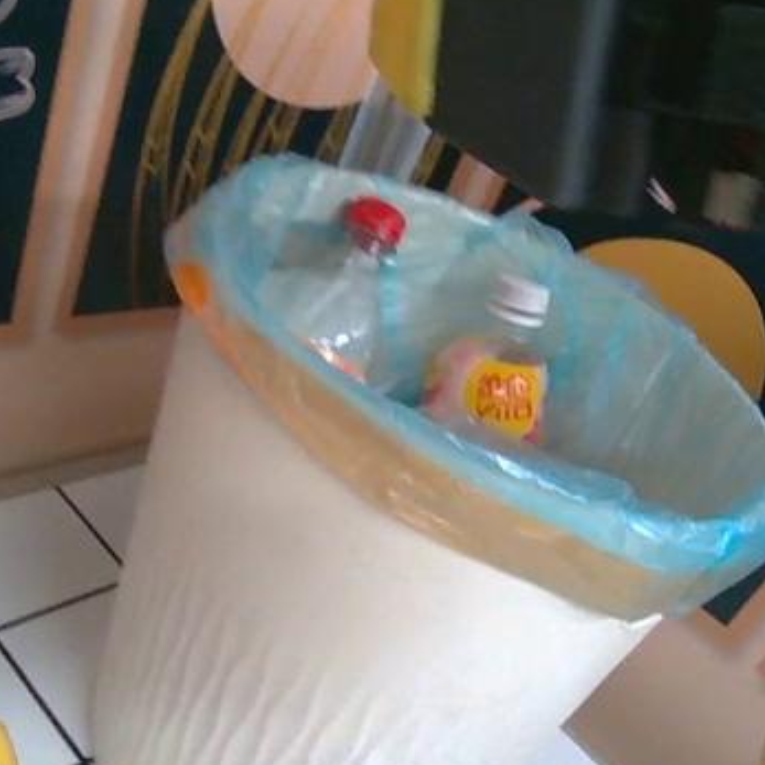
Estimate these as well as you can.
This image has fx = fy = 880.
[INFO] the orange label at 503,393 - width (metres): 0.043
